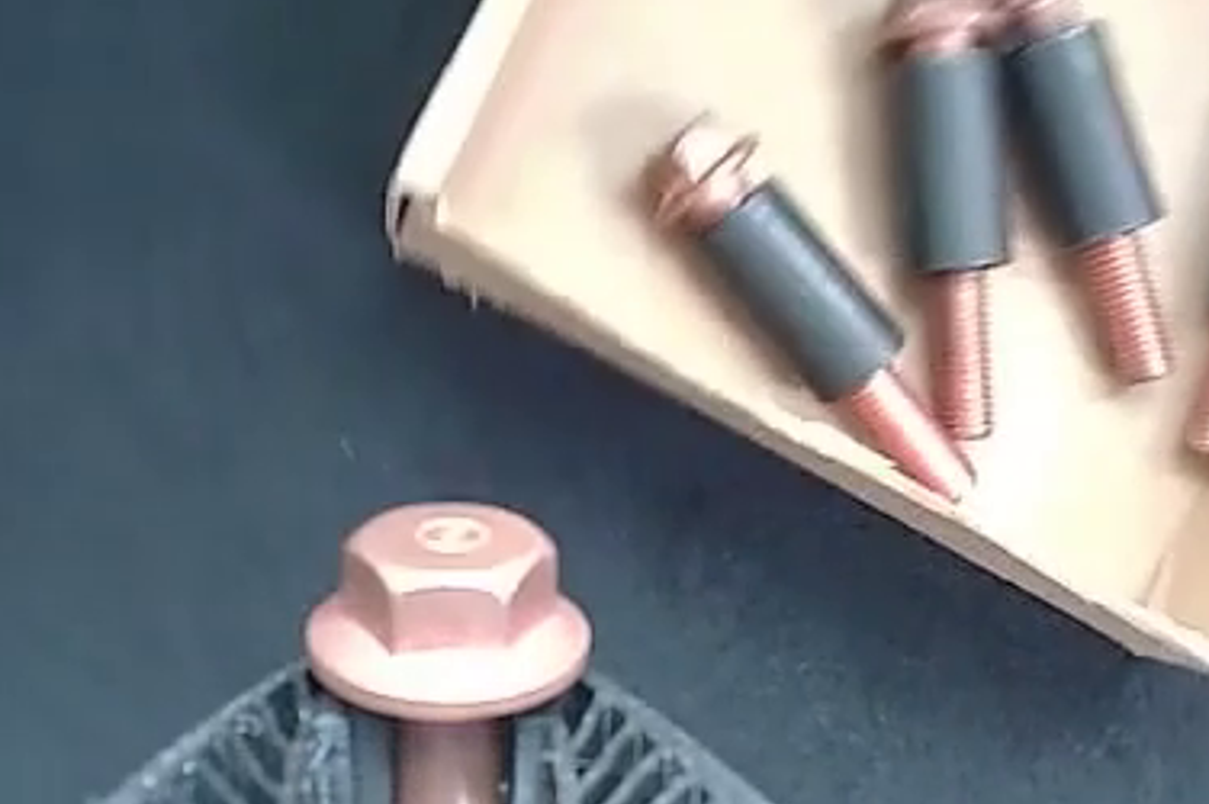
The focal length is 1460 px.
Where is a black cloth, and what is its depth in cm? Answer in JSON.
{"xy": [4, 355], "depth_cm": 22.3}
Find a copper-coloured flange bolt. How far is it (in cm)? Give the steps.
Position in the image: (712, 188)
Endpoints: (673, 144), (974, 475)
Size in the image = sqrt((974 - 673)^2 + (475 - 144)^2) = 447 px
Physical size ≈ 7.0 cm
Distance from the camera = focal length * physical size / size in the image = 1460 * 7.0 / 447 = 22.9 cm
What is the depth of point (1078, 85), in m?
0.23
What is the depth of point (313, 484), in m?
0.23
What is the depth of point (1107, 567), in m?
0.24
